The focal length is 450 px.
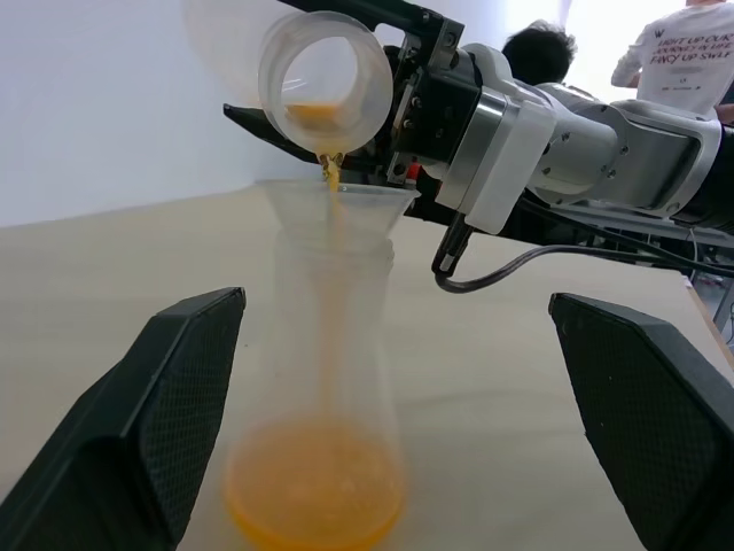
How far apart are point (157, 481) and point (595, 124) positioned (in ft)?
0.732

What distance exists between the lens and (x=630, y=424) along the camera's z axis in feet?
0.234

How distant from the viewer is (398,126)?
0.181m

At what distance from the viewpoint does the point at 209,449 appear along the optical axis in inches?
3.08

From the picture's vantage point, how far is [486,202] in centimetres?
17.9

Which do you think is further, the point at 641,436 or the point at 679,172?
the point at 679,172

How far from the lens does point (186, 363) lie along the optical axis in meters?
0.069

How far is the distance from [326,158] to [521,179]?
7.9 centimetres

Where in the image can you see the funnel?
(335, 211)

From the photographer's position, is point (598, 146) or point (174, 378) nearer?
point (174, 378)

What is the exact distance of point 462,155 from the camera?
0.178 m

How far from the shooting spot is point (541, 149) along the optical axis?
175 mm

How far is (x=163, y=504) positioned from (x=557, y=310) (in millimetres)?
83

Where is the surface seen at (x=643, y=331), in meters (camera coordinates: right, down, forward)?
(0.045, 0.009, 0.073)

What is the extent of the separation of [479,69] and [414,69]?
0.027m

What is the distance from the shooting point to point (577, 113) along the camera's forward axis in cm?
20.8

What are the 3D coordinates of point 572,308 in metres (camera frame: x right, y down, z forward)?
(0.042, 0.006, 0.092)

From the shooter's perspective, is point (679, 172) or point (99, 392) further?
point (679, 172)
